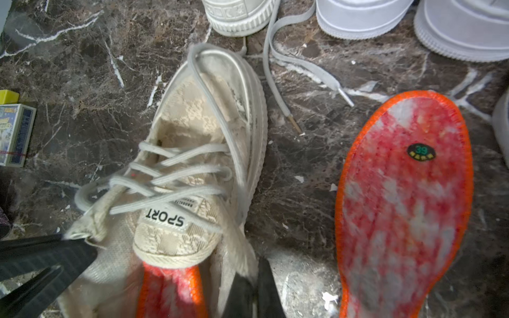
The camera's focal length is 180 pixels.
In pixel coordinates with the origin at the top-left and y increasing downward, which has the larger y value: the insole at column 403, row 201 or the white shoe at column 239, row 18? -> the insole
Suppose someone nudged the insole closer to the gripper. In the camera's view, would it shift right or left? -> left
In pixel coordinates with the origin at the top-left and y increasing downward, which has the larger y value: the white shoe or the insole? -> the insole
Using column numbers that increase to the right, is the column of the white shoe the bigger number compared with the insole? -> no
